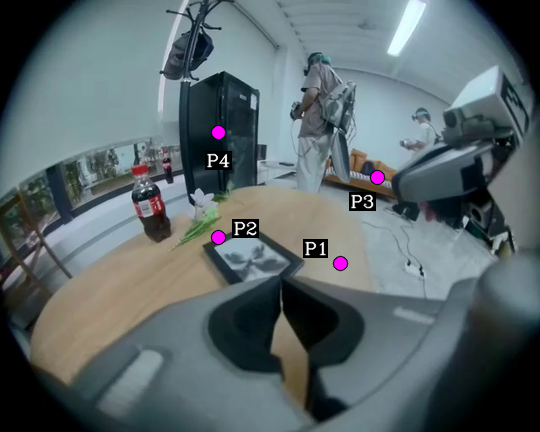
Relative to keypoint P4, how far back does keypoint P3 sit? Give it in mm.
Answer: Approximately 1380 mm
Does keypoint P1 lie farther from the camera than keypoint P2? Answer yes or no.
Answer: No
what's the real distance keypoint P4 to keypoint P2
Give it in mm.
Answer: Approximately 609 mm
